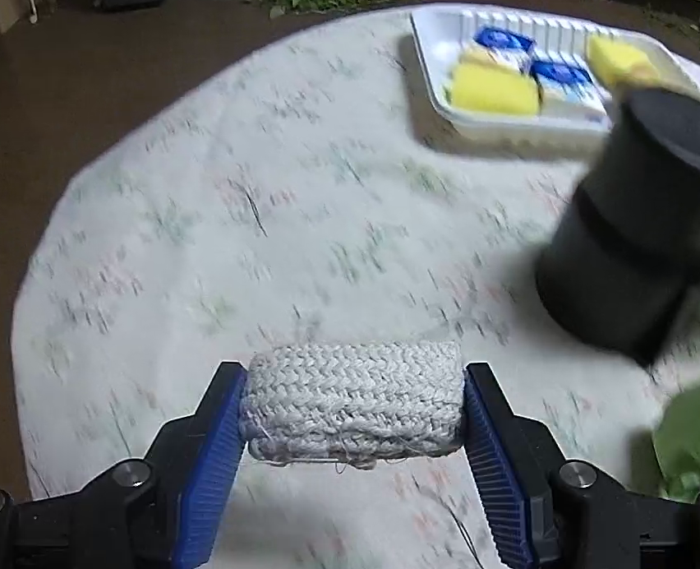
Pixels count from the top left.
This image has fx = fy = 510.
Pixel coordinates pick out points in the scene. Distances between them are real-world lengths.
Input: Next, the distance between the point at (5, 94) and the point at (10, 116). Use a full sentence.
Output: The 3D distance between the point at (5, 94) and the point at (10, 116) comes to 17.2 cm.
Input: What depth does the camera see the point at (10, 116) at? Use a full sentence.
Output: Measured from the camera, the point at (10, 116) is 123.9 cm away.
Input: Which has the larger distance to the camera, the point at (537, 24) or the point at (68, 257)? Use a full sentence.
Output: Comparing how far the point at (537, 24) and the point at (68, 257) are from the camera, the farther is the point at (537, 24).
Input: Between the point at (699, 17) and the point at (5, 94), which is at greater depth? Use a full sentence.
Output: Ranking the point at (699, 17) and the point at (5, 94) by depth, the farther comes out as the point at (699, 17).
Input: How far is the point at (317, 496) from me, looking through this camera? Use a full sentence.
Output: As far as I can tell, the point at (317, 496) is 19.7 cm from the camera.
